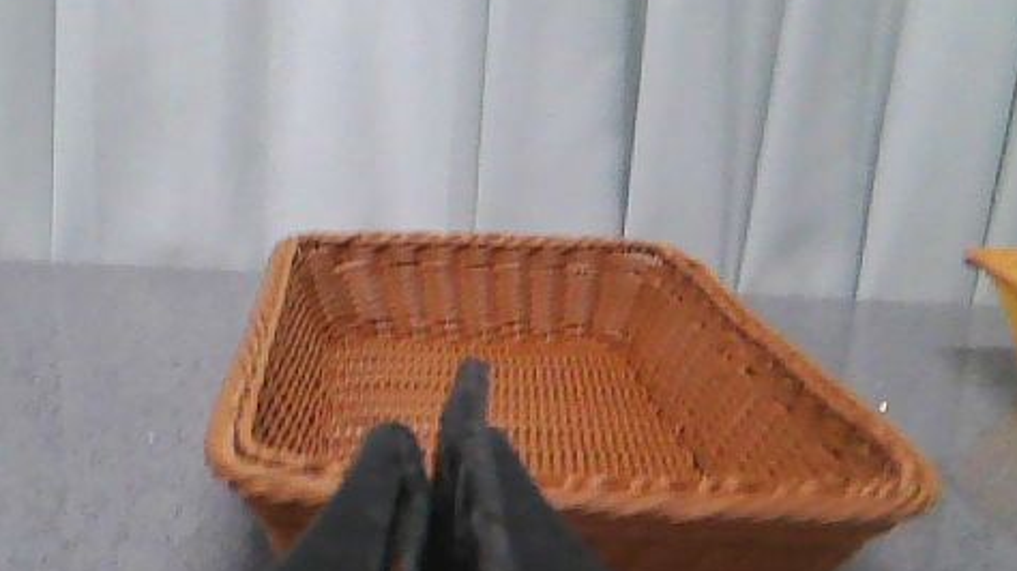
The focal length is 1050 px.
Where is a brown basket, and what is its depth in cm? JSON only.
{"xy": [698, 449], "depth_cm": 48.2}
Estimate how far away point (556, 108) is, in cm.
78.4
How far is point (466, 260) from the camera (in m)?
0.629
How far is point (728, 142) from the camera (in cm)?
79.5
